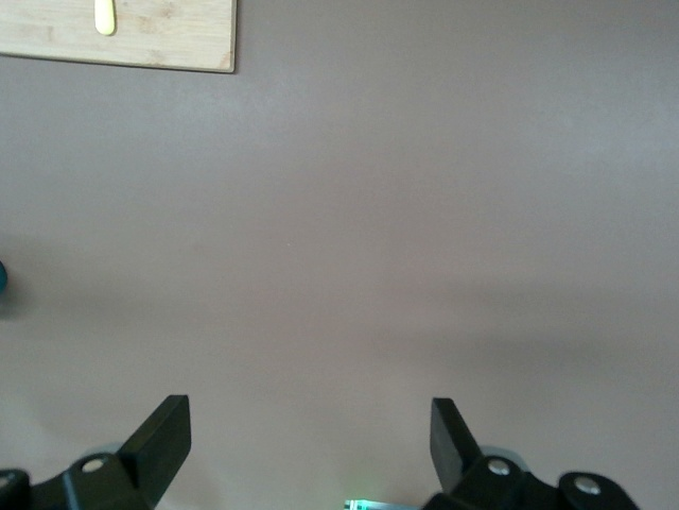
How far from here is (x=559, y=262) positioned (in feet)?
1.841

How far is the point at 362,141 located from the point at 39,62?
0.444 metres

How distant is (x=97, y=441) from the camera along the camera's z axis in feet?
2.175

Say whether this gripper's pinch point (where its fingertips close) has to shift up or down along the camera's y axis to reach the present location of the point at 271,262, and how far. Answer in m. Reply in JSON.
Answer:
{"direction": "up", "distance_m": 0.051}

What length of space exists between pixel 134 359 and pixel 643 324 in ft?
2.457

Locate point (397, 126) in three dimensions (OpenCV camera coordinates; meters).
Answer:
(0.072, -0.170, 0.537)

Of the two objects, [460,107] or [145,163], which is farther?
[145,163]

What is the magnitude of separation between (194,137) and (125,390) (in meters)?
0.406

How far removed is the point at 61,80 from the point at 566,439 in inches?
34.82

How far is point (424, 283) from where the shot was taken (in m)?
0.578

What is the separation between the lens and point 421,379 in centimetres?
60.8

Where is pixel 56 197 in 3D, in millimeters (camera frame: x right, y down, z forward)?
(-409, -85, 582)

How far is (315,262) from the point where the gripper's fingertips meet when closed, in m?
0.421

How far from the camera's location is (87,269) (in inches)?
23.72

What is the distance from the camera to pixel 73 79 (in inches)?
21.53

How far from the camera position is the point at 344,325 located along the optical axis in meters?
0.598

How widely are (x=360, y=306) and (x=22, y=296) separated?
512 millimetres

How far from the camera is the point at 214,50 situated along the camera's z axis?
1.700 ft

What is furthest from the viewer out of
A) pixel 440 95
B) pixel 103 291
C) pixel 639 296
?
pixel 103 291

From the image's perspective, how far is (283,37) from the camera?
1.712 ft

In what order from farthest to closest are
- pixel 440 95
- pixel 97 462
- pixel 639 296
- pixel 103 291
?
1. pixel 103 291
2. pixel 639 296
3. pixel 440 95
4. pixel 97 462

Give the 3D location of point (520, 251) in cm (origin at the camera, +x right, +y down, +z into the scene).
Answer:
(24.4, -0.7, 56.1)

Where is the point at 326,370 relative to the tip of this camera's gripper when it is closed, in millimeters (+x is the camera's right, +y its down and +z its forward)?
(-13, 110, 450)

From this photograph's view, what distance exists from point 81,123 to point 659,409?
91.9 centimetres

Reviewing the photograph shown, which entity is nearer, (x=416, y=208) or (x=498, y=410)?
(x=416, y=208)

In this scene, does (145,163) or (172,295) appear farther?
(172,295)

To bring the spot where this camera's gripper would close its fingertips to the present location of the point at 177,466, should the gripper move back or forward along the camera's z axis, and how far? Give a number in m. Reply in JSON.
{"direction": "back", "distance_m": 0.026}
